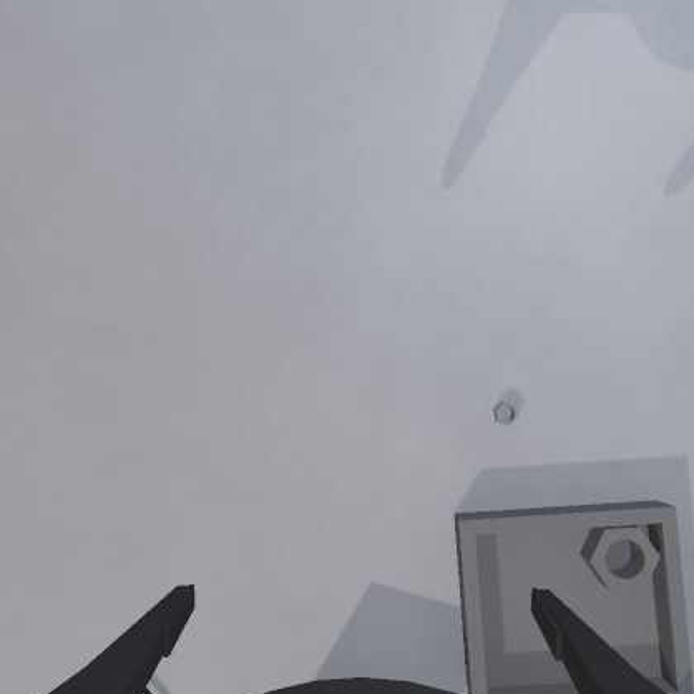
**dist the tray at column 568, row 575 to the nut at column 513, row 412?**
7.6 cm

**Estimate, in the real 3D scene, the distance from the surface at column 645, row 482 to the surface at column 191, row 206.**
24.6 cm

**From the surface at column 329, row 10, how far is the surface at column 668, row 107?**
16.7 cm

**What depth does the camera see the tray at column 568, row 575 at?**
25.4 cm

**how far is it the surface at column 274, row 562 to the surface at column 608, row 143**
24.8 cm

